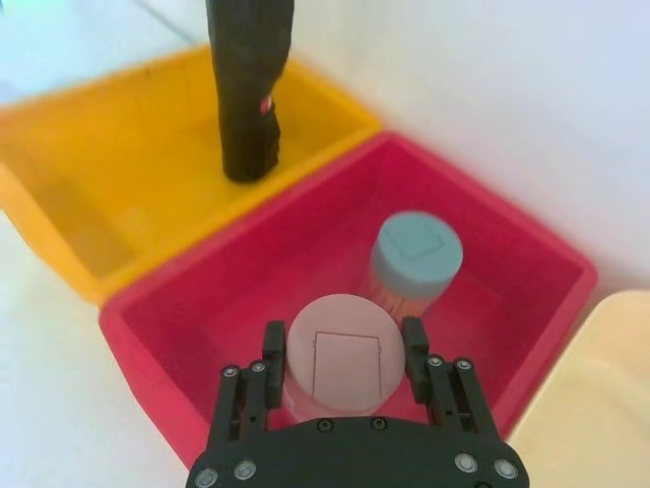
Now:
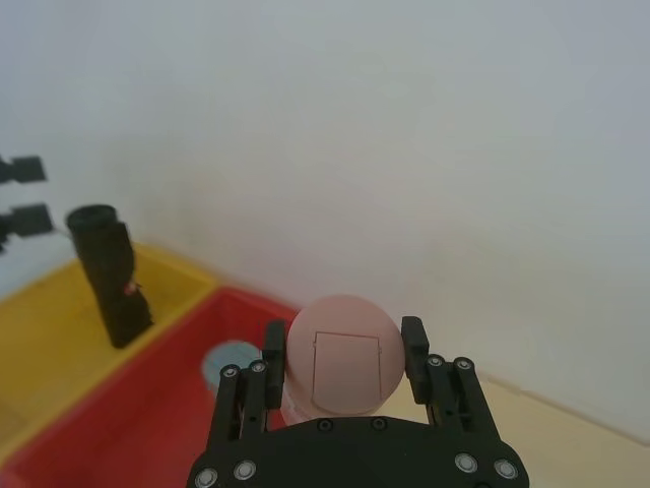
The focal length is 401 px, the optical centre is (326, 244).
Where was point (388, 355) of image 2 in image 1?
moved
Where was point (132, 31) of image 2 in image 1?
out of view
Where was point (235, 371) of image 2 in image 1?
on the gripper
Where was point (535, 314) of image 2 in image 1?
out of view
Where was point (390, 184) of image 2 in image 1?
out of view
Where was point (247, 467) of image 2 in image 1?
on the gripper
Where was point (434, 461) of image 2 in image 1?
on the gripper
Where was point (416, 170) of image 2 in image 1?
out of view
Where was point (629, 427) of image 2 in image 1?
out of view
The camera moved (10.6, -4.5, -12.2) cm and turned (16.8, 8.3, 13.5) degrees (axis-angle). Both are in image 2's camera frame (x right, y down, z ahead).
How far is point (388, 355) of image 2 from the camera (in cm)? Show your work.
In image 1: it moved, so can't triangulate
Depth by eye ≈ 16.1 cm
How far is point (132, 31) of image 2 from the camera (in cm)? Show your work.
In image 1: out of view, so can't triangulate
Depth by eye ≈ 39.2 cm
